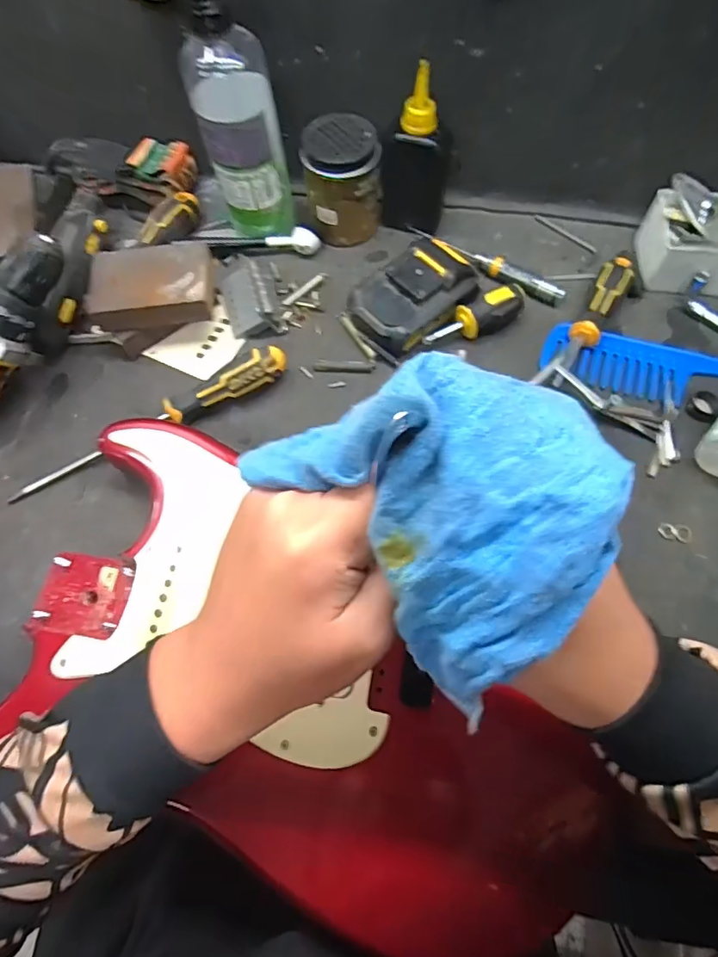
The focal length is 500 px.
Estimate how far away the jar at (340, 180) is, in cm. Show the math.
Edges: (340, 112), (340, 247)
Real span parallel to the image plane ≈ 13.0 cm
Span in the image = 247 − 112 = 135 px
Distance from the camera = focal length × real span ÷ span in the image = 500 × 13.0 ÷ 135 = 48.1 cm
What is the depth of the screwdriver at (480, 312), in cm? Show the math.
Edges: (425, 345), (523, 293)
Real span parallel to the image plane ≈ 9.9 cm
Span in the image = √((523 − 425)² + (345 − 293)²) = 111 px
Distance from the camera = focal length × real span ÷ span in the image = 500 × 9.9 ÷ 111 = 44.6 cm
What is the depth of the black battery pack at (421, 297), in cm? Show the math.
Edges: (365, 336), (463, 256)
Real span parallel to the image plane ≈ 11.6 cm
Span in the image = √((463 − 365)² + (336 − 256)²) = 127 px
Distance from the camera = focal length × real span ÷ span in the image = 500 × 11.6 ÷ 127 = 45.7 cm
